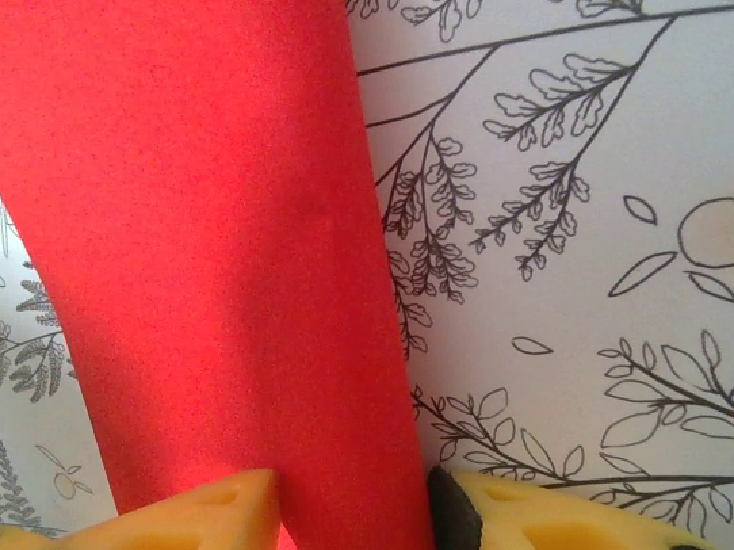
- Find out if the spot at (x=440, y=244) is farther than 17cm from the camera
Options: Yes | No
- No
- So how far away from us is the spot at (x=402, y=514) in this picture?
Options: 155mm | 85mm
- 85mm
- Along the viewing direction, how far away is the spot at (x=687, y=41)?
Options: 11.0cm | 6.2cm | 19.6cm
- 6.2cm
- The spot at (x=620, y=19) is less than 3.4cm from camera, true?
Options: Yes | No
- No
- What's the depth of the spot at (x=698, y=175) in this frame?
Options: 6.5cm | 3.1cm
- 6.5cm
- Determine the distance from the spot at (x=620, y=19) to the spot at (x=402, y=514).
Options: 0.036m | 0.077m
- 0.077m
